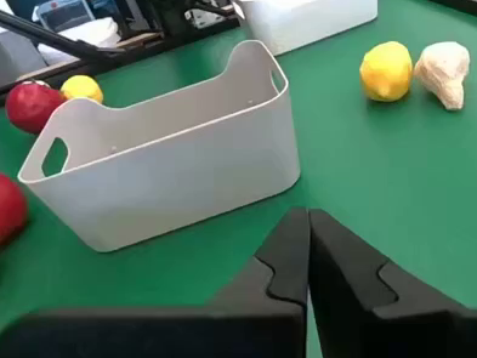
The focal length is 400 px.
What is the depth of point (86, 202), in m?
0.26
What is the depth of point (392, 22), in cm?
53.4
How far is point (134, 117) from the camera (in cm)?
37.8
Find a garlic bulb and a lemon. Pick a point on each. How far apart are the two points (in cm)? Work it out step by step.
Garlic bulb: pixel (443, 63), depth ~ 33.3 cm
Lemon: pixel (386, 66), depth ~ 34.8 cm
Gap in the image plane ~ 4.5 cm
Depth gap = 34.8 - 33.3 = 1.5 cm
Straight-line distance = sqrt(gap in the image plane**2 + depth gap**2) = sqrt(4.5**2 + 1.5**2) = 4.7 cm
